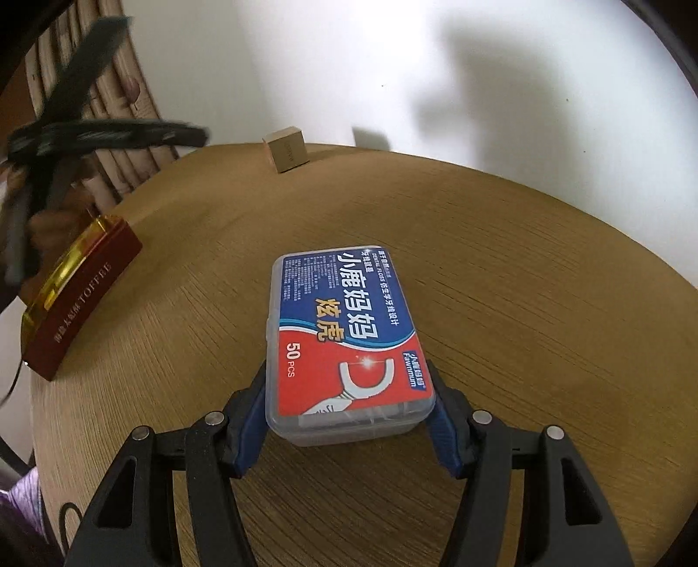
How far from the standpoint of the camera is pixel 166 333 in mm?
176

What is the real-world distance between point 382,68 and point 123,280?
1.295 ft

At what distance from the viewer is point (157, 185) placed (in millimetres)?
453

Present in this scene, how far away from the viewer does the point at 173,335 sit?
0.567ft

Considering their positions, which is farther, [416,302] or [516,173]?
[516,173]

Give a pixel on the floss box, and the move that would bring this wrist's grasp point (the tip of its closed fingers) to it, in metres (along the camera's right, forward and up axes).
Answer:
(347, 345), offset (-0.002, -0.030, 0.019)

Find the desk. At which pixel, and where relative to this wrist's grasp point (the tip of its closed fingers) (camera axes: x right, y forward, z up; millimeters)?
(524,305), offset (107, 11, 32)

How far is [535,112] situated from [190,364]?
1.158 feet

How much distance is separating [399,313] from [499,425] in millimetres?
60

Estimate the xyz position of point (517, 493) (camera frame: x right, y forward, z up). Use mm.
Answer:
(79, 82, -92)

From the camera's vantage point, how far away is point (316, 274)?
0.406ft

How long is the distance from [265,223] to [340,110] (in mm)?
201

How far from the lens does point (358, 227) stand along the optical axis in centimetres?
21.0

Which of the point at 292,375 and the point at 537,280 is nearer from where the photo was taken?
the point at 292,375

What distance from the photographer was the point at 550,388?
0.351 feet

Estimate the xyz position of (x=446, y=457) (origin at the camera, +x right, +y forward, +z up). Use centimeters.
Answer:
(3.1, 7.1, -5.1)

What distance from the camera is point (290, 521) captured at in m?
0.091

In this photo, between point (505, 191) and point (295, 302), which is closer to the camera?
point (295, 302)

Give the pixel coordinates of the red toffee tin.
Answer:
[83,297]

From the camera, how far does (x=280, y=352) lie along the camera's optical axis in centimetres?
9.7
